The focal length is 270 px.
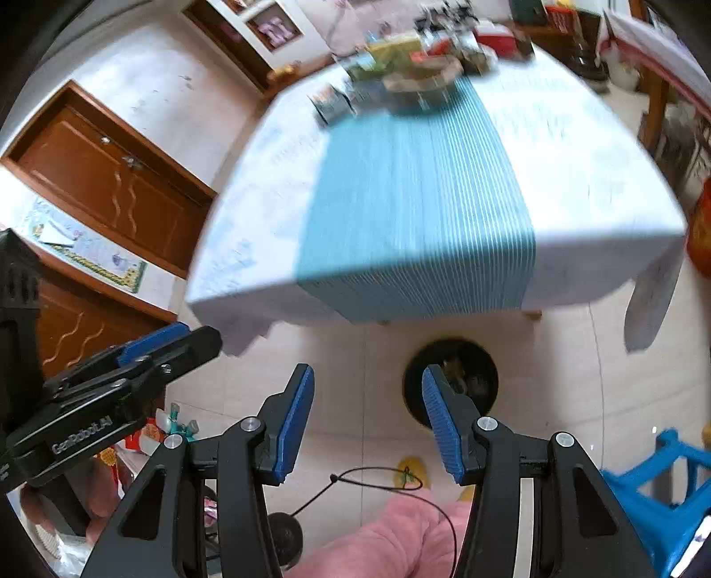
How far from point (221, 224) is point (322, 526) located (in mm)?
1040

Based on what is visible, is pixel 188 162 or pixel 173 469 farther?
pixel 188 162

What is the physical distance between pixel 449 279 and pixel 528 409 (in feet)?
2.15

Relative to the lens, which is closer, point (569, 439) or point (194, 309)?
point (569, 439)

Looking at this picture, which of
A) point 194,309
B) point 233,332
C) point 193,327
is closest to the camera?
point 194,309

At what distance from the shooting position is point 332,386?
3.167 feet

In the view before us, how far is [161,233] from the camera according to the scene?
1842 millimetres

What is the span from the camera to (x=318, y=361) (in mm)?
1028

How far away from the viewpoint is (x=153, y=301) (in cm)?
164.2

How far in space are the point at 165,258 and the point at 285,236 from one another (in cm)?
228.2

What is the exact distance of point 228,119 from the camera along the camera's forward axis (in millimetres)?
2334

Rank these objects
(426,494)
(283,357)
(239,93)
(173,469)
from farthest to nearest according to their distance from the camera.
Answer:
(239,93)
(283,357)
(426,494)
(173,469)

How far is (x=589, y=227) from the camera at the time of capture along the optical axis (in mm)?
163

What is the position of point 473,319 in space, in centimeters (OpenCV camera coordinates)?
(34.3, 4.1, 81.8)

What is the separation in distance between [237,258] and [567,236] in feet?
1.24

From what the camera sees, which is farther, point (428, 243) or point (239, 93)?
point (239, 93)

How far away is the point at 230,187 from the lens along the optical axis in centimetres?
45.4

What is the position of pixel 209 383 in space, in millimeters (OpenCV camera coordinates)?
(-859, 430, 1297)

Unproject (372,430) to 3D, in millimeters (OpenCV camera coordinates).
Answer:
(24, 412, 847)

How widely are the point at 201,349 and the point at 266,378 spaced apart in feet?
3.56

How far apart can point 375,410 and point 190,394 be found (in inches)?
47.54

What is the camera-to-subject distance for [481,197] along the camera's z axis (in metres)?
0.21

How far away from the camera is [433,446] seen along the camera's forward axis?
2.444 ft
